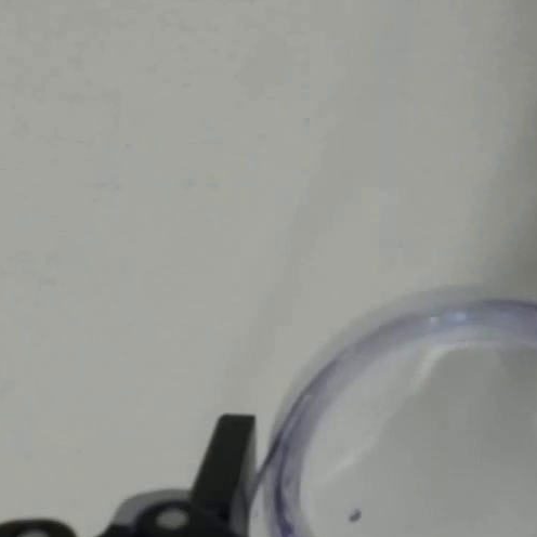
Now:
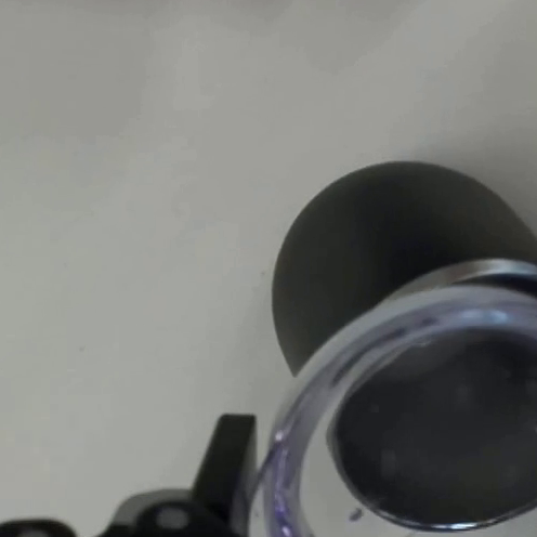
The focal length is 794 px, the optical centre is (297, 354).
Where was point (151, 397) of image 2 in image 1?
[417, 166]
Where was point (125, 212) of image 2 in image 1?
out of view
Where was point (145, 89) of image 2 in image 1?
out of view
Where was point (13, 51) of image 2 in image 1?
out of view
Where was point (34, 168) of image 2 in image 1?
out of view
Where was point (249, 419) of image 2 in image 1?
on the gripper
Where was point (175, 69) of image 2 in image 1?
out of view
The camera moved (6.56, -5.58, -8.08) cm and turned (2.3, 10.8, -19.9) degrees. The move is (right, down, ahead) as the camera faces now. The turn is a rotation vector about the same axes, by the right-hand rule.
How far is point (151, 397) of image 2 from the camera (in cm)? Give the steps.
Same point in image 1: (417, 166)
Lens distortion: small
Without the rotation = (417, 166) rotated by (-2.3, -10.8, 19.9) degrees = (319, 227)
Shift in y = 227 - 397 = -170 px
Pixels from centre = 227 - 354 = -127 px
Depth = (focal length * move down - pixels from centre * move ahead) / shift = (794 * (-5.58) - (-127) * (-8.08)) / (-170) = (-4430.52 - 1026.16) / (-170) = -5456.68 / (-170) = 32.1 cm
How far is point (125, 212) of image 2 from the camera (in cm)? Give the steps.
Same point in image 1: out of view, so can't triangulate
Depth by eye: about 28.1 cm
